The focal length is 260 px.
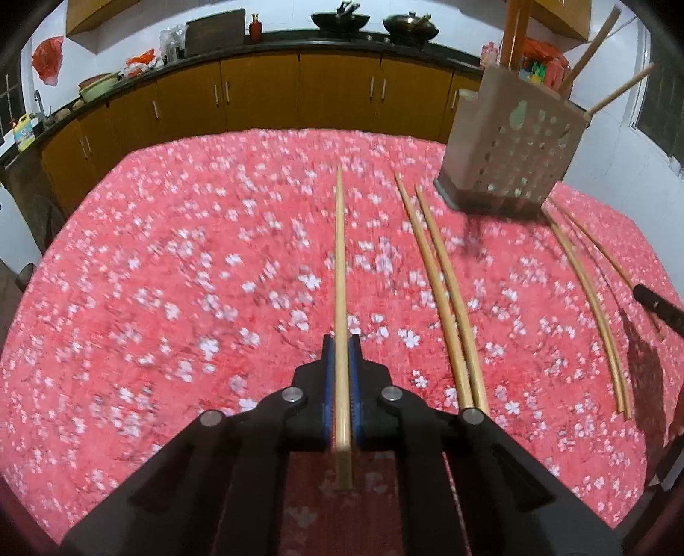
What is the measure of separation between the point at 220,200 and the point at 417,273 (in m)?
0.180

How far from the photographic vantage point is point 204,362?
12.6 centimetres

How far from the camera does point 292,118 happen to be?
3.757 ft

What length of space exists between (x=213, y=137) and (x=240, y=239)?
0.245 m

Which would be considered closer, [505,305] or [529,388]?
[529,388]

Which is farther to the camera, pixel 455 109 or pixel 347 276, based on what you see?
pixel 455 109

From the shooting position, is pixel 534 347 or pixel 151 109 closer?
pixel 534 347

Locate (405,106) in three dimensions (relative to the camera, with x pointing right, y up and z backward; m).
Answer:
(0.330, 0.889, -1.113)

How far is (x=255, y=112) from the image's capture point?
1088 mm

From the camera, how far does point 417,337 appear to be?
0.481ft

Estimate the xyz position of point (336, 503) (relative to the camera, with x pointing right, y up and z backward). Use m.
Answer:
(-0.002, -0.102, -0.088)

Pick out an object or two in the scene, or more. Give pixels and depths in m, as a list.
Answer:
- tabletop [170,278]: 0.158 m
- chopstick [340,265]: 0.165 m
- beige perforated utensil holder [513,145]: 0.170 m

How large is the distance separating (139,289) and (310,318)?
12.9 cm

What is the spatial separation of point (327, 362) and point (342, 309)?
51 mm

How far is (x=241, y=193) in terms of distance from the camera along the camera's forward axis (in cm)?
22.2

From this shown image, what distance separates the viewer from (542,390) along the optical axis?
123 mm

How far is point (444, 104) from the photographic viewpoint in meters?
1.093

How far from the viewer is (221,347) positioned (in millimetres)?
132
